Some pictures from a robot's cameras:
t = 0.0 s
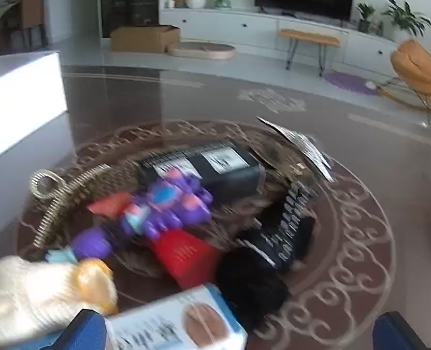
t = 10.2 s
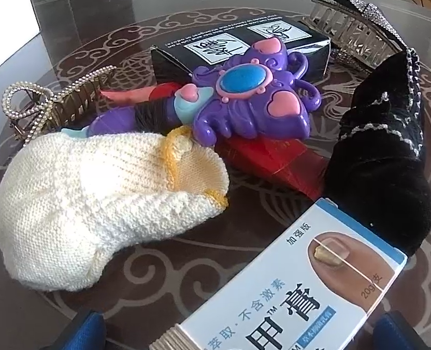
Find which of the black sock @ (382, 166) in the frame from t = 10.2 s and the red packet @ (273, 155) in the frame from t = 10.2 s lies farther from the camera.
The red packet
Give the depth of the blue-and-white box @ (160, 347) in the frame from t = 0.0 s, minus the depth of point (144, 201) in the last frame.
1.2 inches
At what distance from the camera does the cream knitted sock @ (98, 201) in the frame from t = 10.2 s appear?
4.3 inches
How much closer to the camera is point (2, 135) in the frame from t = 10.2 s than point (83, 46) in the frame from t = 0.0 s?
123.8 inches
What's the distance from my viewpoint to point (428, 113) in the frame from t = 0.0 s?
74.9 inches
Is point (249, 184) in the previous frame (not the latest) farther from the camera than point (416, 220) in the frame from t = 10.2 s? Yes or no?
Yes
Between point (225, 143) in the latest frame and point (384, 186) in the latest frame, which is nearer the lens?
Point (384, 186) in the latest frame
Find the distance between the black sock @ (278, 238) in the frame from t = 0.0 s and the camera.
7.6 inches
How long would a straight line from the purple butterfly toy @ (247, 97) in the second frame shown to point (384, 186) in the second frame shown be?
2.4 inches
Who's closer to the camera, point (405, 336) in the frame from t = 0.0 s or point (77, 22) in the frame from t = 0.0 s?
Point (405, 336) in the frame from t = 0.0 s
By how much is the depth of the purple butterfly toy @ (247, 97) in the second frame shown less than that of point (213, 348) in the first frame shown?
0.9 inches
